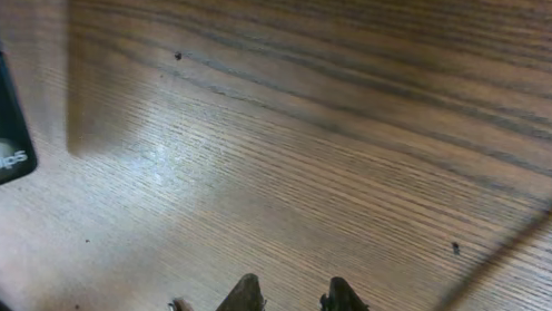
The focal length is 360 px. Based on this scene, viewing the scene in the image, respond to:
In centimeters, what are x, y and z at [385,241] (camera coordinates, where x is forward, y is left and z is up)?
(13.8, -4.3, -3.3)

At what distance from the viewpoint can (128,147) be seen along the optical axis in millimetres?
210

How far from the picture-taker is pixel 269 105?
0.150 m

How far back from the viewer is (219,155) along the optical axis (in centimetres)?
17.3

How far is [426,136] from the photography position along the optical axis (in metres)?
0.119

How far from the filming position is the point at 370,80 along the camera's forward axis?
124 mm

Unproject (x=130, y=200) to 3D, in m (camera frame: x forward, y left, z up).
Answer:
(0.223, 0.087, -0.027)

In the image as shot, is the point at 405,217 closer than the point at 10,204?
Yes

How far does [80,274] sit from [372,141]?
268 millimetres

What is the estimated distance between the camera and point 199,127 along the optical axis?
175 millimetres

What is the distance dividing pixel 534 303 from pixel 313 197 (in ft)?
0.281

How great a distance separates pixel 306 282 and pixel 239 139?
0.238 ft

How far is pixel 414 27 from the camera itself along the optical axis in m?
0.112

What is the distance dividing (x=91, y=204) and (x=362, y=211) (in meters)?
0.193

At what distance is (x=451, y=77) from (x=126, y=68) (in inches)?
6.16

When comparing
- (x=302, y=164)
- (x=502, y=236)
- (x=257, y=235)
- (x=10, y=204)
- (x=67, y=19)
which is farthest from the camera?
(x=10, y=204)

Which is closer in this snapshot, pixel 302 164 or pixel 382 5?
pixel 382 5

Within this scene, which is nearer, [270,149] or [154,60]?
[270,149]

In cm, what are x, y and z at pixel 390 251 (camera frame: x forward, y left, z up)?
(13.8, -4.5, -3.8)

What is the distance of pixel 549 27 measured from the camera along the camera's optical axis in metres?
0.094

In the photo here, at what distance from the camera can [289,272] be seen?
0.170m

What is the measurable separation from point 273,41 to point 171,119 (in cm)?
7.2

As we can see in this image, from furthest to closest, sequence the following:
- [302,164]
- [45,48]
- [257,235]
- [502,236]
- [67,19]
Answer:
[45,48]
[67,19]
[257,235]
[302,164]
[502,236]
